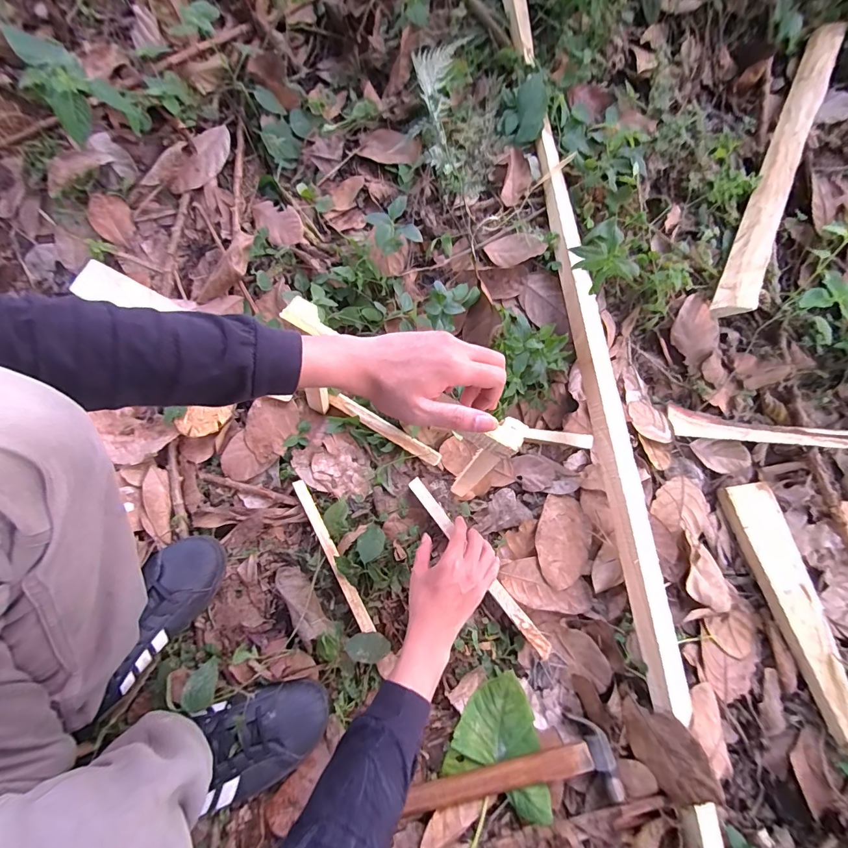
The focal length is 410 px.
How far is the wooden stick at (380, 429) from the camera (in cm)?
61.6
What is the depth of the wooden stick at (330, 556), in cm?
56.6
